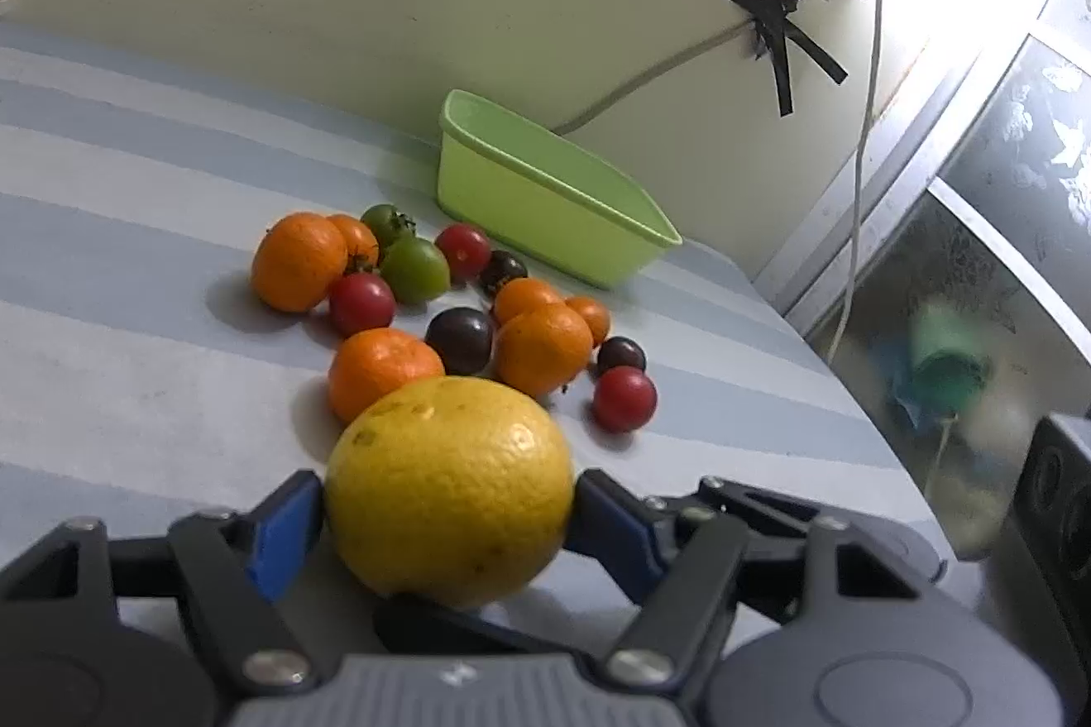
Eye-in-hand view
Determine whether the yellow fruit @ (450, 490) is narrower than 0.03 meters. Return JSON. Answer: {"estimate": false}
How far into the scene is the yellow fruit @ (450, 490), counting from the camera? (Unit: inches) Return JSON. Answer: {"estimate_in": 5.1}
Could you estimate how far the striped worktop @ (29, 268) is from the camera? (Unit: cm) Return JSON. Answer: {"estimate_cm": 17.9}
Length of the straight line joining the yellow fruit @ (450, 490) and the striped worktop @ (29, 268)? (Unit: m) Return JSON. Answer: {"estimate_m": 0.168}
